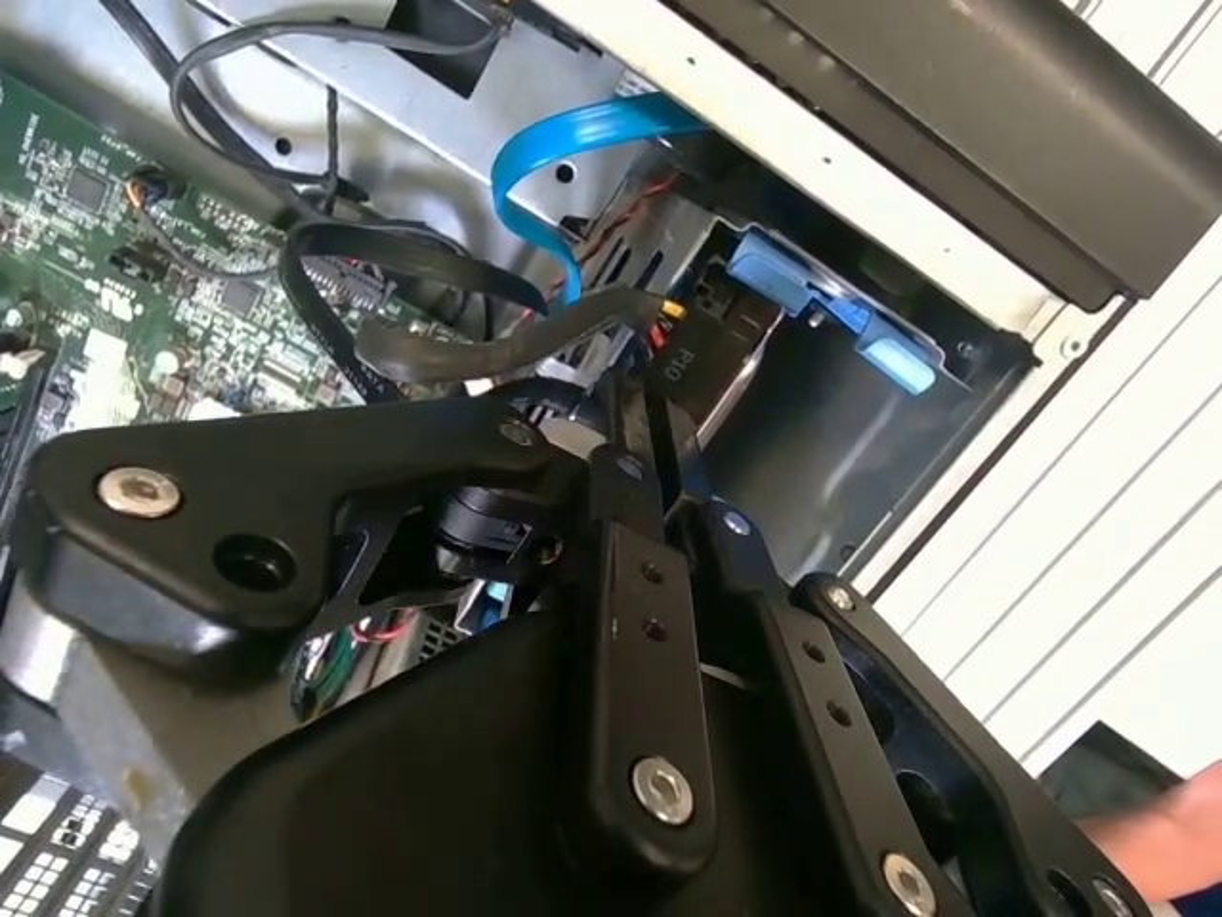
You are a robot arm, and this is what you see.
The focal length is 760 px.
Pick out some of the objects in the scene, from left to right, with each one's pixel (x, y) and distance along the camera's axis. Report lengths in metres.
1. green circuit board: [130, 335]; 0.287 m
2. black cable: [186, 260]; 0.273 m
3. black cable: [398, 354]; 0.126 m
4. black cable: [411, 228]; 0.272 m
5. blue flat cable: [562, 136]; 0.131 m
6. blue plastic latch: [778, 274]; 0.147 m

